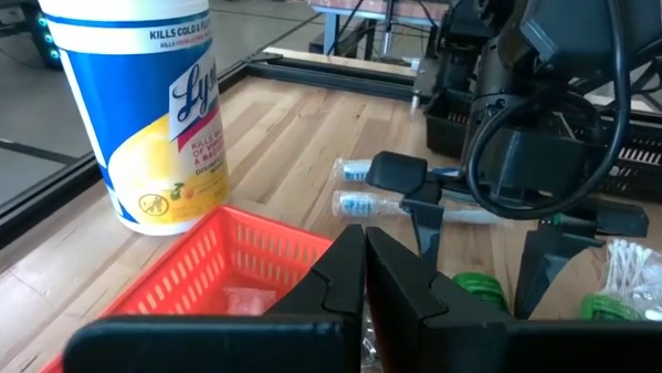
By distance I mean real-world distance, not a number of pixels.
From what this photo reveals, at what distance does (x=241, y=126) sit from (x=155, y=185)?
22.7cm

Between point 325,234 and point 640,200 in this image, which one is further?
point 640,200

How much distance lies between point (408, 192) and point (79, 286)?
26.0 centimetres

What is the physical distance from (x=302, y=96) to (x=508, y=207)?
0.439 m

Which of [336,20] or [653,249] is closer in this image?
[653,249]

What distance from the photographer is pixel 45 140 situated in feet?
6.976

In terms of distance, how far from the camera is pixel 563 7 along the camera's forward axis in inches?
7.13

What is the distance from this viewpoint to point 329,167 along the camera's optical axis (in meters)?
0.427

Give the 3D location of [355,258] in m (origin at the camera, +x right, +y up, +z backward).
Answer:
(0.006, -0.016, -0.081)

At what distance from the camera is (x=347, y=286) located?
0.069 meters

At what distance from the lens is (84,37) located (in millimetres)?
219

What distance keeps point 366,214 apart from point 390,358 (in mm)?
285

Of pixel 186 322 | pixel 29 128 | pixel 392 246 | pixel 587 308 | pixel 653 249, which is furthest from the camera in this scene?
pixel 29 128

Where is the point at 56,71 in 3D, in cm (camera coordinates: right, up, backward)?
(-232.6, 97.6, -300.3)

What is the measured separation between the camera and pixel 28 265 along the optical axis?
0.938 feet

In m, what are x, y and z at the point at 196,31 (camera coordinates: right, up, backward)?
(-0.093, 0.107, -0.246)

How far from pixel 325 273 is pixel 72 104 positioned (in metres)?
3.122

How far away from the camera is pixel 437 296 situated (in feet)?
0.213

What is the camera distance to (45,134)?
2.185m

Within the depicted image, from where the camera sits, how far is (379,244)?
0.297 feet

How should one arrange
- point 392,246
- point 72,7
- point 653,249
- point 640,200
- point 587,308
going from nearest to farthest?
point 392,246, point 72,7, point 587,308, point 653,249, point 640,200

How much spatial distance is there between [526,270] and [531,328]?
0.875ft

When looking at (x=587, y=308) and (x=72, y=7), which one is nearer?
(x=72, y=7)
